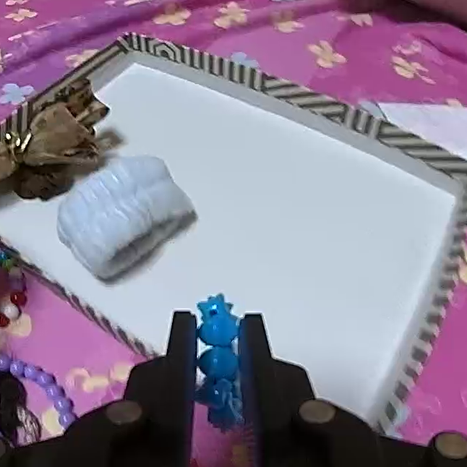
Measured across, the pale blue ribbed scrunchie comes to 3.0 inches.
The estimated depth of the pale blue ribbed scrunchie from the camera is 9.8 inches.
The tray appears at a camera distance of 10.0 inches.
